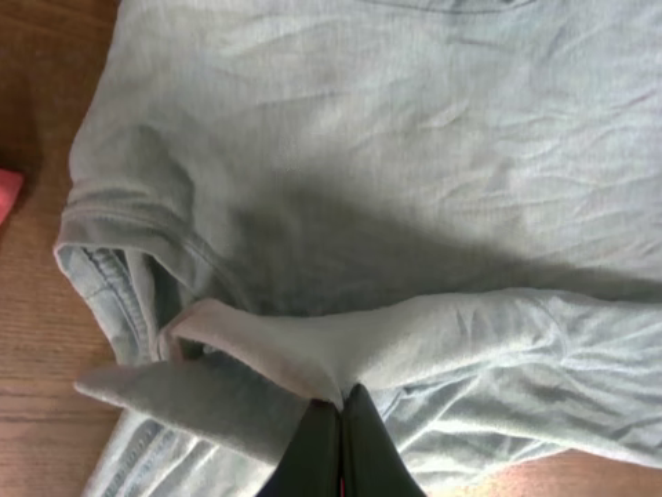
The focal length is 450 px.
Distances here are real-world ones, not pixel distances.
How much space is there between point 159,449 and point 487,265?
186 millimetres

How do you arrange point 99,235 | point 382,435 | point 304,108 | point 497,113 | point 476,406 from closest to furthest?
point 382,435, point 99,235, point 304,108, point 497,113, point 476,406

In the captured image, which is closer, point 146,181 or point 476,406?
point 146,181

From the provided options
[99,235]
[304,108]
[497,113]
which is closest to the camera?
[99,235]

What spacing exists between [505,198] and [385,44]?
9.9cm

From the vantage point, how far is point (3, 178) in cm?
17.2

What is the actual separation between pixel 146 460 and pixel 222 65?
0.181m

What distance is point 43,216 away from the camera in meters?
0.187

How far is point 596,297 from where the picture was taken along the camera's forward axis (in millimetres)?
259

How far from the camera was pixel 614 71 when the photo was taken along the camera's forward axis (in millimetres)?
238

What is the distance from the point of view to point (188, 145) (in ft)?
0.642

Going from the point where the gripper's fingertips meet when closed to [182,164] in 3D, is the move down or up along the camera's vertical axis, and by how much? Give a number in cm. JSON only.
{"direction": "up", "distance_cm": 7.0}

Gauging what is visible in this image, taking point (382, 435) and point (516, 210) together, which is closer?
point (382, 435)

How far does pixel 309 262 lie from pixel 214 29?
110mm

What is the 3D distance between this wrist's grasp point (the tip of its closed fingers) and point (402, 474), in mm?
36

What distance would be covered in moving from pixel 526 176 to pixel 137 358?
0.211 m

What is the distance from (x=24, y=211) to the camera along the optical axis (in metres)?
0.185

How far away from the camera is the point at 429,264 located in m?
0.230

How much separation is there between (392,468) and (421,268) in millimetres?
174

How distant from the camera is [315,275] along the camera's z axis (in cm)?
21.6

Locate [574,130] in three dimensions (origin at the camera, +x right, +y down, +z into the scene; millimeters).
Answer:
(132, -64, 237)

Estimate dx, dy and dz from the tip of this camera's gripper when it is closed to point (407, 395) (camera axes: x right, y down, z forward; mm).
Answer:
(38, 43, 137)

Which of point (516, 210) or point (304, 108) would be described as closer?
point (304, 108)

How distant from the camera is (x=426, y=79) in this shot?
0.215 meters

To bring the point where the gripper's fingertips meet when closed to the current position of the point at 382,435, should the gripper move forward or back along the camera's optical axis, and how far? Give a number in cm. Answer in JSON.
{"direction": "back", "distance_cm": 2.5}

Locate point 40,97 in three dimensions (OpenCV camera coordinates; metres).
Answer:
(-0.115, -0.060, 0.180)

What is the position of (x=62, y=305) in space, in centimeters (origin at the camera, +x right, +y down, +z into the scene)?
(-11.5, 2.5, 19.4)
